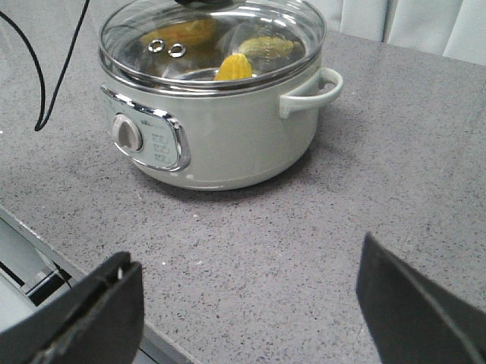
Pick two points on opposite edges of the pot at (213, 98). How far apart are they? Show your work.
Physical span: about 22.5 cm
Edge pixels: (104, 95), (339, 95)
Apparent span = 339 - 104 = 235 px
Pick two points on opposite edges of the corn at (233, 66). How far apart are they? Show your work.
Physical span: about 4.0 cm
Edge pixels: (219, 69), (250, 64)
Apparent span = sqrt((250 - 219)^2 + (69 - 64)^2) = 31 px
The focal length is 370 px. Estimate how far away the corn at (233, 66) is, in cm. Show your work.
Depth = focal length * physical span / apparent span = 370 * 4.0 / 31 = 47.7 cm
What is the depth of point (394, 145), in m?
0.475
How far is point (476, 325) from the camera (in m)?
0.070
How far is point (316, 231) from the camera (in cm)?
37.7
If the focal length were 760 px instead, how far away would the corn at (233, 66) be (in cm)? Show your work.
Depth = focal length * physical span / apparent span = 760 * 4.0 / 31 = 98.1 cm
